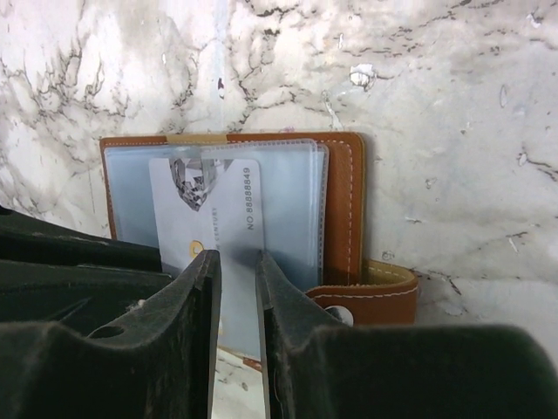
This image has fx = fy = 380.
The surface at (63, 197) sits 275 millimeters from the camera.
The scene depth at the surface at (512, 217) is 100 millimeters.
Between the surface at (250, 276) and the surface at (69, 107), the one closer to the camera is the surface at (250, 276).
The z-distance from the camera to the surface at (459, 120) is 103 millimeters.
The picture puts the surface at (322, 168) at a depth of 125 millimeters.
The surface at (235, 27) appears at a camera distance of 142 millimeters.
